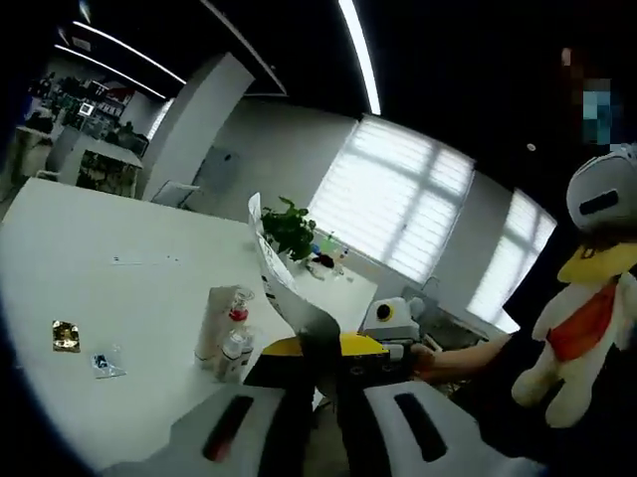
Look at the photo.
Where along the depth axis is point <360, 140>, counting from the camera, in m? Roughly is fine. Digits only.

2.70

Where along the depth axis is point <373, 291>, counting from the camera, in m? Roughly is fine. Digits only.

1.66

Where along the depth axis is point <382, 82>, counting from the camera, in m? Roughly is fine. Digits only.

2.00

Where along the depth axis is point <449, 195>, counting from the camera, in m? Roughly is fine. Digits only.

2.32

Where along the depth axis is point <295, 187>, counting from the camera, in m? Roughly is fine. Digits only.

2.83

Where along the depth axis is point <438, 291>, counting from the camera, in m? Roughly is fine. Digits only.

2.22

